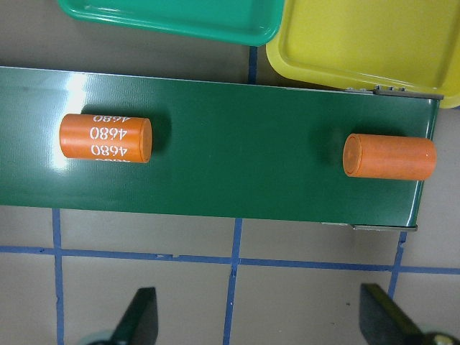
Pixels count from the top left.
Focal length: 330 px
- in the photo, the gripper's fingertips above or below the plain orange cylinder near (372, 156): below
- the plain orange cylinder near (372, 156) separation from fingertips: 23.5 cm
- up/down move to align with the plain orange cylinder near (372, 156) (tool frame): 5.4 cm up
